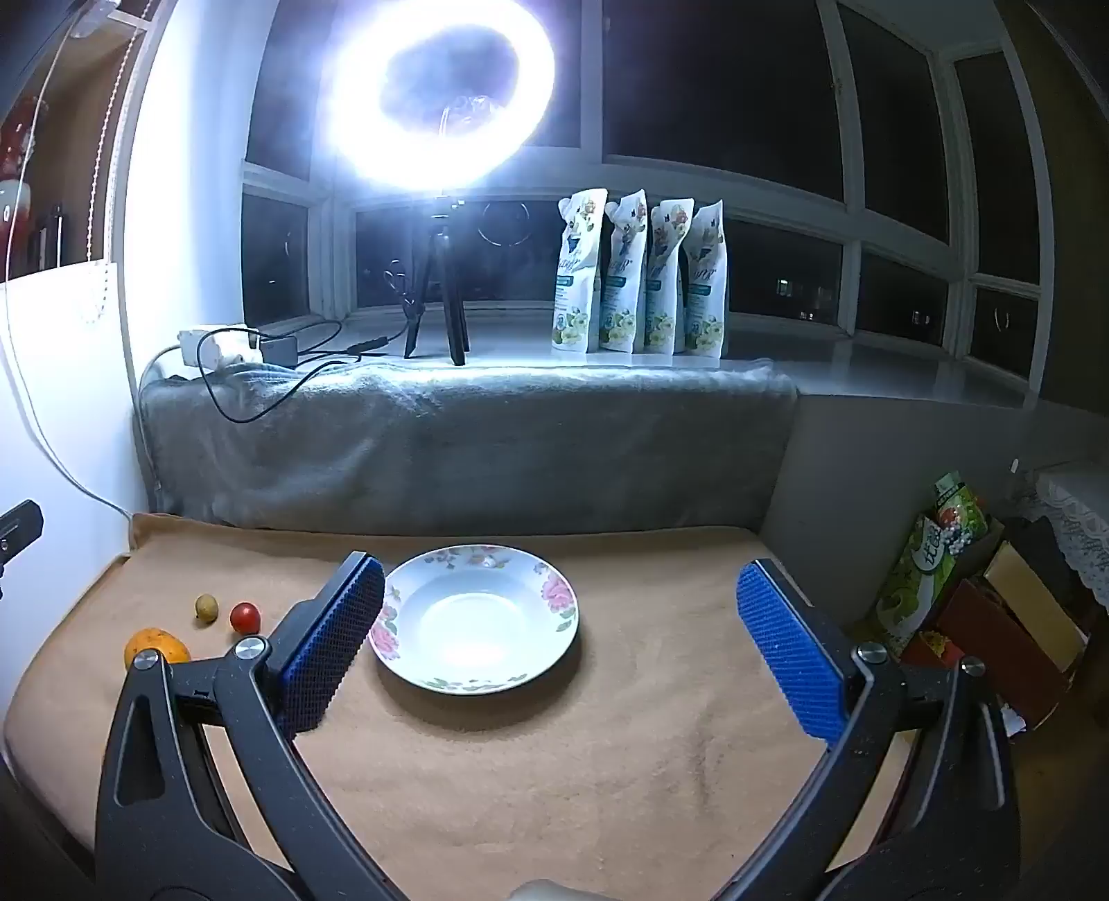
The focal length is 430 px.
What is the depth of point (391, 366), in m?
0.406
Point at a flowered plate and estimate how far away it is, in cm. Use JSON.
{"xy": [471, 617], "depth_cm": 35.2}
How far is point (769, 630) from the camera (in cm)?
8.6
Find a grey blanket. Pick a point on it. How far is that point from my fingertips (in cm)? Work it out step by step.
Where the fingertips would meet: at (561, 556), depth ≈ 12.9 cm
Grey blanket: at (375, 448), depth ≈ 39.2 cm
Ahead = object depth - fingertip depth = 39.2 - 12.9 = 26.3 cm
Right of the fingertips ≈ -18.0 cm
Down from the fingertips ≈ -2.6 cm
Total distance = √(ahead² + right² + down²) = √(26.3² + (-18.0)² + (-2.6)²) = 32.0 cm
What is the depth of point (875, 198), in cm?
97.0
